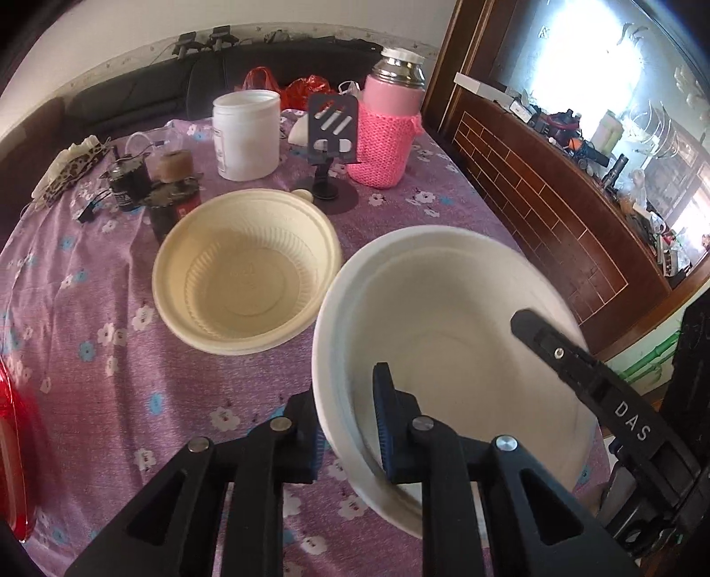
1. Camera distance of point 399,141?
27.6 centimetres
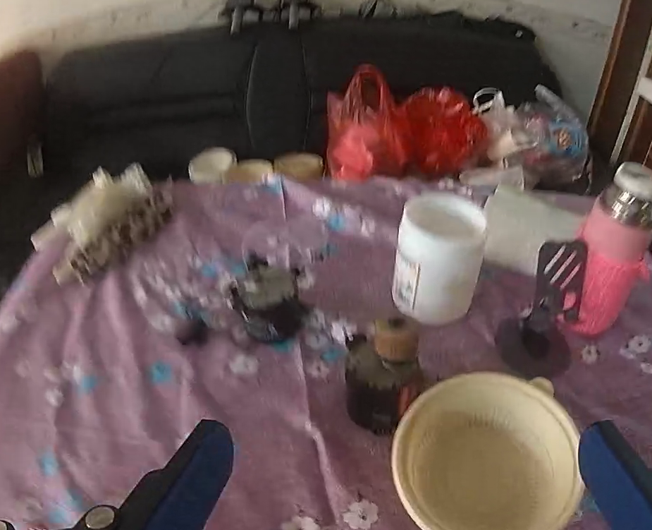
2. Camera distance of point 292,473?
31.0 centimetres
